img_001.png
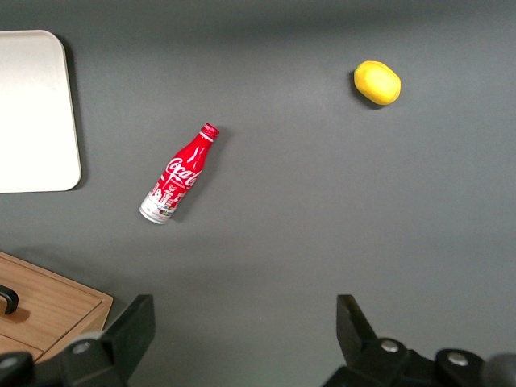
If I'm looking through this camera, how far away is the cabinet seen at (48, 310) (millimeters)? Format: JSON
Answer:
{"answer_mm": 505}
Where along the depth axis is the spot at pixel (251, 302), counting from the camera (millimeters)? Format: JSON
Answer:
{"answer_mm": 598}
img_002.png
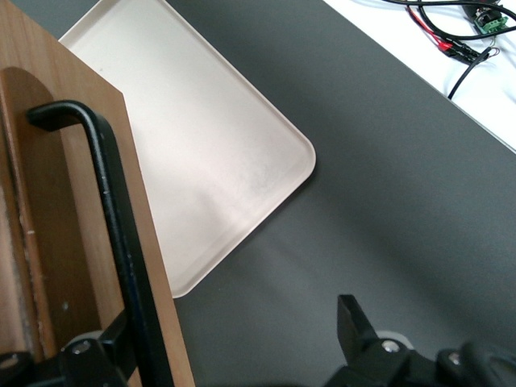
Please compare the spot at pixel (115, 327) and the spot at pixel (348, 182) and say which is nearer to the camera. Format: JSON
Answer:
{"answer": "spot at pixel (115, 327)"}
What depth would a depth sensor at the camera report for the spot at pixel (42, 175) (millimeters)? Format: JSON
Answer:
{"answer_mm": 130}
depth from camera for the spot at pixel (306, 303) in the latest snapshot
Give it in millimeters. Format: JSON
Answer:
{"answer_mm": 379}
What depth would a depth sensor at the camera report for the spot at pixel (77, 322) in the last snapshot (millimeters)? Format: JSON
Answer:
{"answer_mm": 127}
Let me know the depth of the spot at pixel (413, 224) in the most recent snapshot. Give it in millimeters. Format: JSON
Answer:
{"answer_mm": 374}
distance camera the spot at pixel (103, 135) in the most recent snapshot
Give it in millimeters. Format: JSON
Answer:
{"answer_mm": 130}
